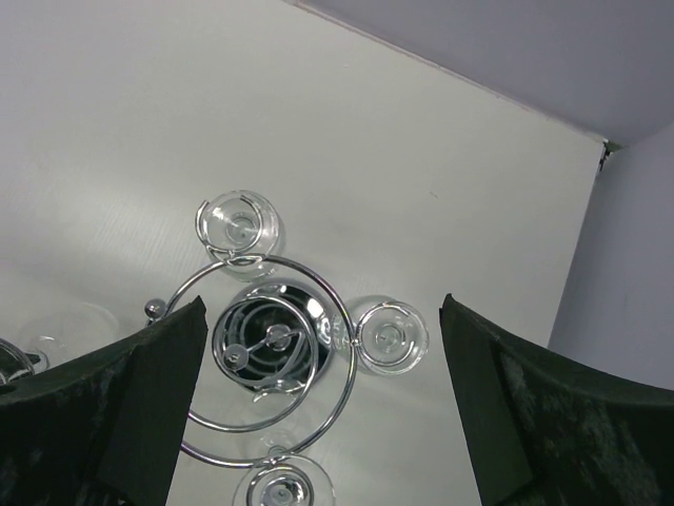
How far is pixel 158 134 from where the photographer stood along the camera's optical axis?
542 mm

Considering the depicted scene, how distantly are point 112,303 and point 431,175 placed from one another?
0.449 meters

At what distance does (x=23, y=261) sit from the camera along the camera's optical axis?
1.634ft

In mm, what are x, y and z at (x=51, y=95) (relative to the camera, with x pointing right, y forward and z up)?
(-376, 532, 208)

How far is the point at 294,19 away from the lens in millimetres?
591

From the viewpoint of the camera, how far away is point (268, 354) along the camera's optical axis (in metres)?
0.507

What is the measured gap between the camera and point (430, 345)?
547mm

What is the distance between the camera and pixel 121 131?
53.6 cm

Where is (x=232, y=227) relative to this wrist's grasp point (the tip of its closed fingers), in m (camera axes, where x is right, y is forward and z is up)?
(-0.072, 0.151, 0.040)

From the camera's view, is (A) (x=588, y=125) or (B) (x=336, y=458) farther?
(A) (x=588, y=125)

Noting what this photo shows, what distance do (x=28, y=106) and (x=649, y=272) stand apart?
31.44 inches

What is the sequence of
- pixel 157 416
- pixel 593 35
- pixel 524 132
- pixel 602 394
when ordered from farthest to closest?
pixel 524 132 → pixel 593 35 → pixel 157 416 → pixel 602 394

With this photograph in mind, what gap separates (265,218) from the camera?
30.5cm

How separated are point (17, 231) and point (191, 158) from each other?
227 mm

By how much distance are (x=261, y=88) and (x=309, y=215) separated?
0.628 ft

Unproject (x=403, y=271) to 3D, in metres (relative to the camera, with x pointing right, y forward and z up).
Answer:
(0.086, 0.555, -0.022)

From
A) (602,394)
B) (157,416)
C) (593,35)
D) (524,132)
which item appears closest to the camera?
(602,394)

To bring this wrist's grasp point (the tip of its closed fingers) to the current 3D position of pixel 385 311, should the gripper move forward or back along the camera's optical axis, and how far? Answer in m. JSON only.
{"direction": "forward", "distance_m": 0.161}

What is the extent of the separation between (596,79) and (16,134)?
75.0cm

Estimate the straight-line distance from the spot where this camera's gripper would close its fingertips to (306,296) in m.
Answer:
0.387

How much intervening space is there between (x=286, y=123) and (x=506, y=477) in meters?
0.538

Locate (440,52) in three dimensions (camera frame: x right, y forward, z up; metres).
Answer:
(0.145, 0.589, 0.291)

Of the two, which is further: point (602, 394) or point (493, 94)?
point (493, 94)

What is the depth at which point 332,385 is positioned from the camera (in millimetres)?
522

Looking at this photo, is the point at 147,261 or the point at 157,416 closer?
the point at 157,416

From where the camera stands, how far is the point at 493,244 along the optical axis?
22.73 inches

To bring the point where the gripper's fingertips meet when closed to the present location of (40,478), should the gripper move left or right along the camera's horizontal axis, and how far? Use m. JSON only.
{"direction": "left", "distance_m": 0.043}
